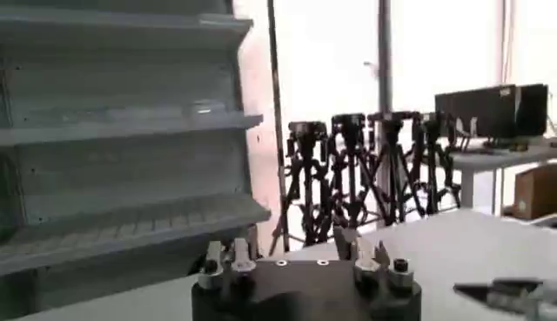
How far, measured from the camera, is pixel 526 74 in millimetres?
2518

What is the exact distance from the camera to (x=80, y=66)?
1151 millimetres

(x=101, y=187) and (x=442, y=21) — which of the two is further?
(x=442, y=21)

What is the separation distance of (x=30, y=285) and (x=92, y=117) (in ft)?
2.254

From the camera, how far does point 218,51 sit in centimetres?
132.6

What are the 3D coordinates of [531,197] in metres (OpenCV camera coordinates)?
(2.092, 0.276, 2.366)

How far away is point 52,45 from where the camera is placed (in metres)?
1.050

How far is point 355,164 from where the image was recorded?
1.436m

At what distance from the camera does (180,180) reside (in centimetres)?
131.1

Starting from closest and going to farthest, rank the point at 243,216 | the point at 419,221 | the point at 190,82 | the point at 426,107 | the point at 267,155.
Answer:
1. the point at 419,221
2. the point at 243,216
3. the point at 190,82
4. the point at 267,155
5. the point at 426,107

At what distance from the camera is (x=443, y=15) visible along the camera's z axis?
2120 millimetres

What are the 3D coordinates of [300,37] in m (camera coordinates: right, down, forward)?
(0.127, -0.756, 1.708)

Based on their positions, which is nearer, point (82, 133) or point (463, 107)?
point (82, 133)

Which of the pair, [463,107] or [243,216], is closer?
[243,216]

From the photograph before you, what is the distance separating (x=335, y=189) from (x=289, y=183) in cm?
23.4

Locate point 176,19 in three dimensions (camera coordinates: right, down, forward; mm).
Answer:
(-345, -483, 955)

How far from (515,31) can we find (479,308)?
2970 millimetres

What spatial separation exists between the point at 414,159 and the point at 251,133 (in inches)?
32.64

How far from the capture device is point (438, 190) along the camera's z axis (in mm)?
1630

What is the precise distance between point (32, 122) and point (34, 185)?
0.244 m

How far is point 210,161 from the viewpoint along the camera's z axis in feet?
4.445

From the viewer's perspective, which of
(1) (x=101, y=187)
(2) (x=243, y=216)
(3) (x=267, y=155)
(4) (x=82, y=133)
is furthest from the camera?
(3) (x=267, y=155)

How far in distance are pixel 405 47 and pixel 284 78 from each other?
0.971 metres
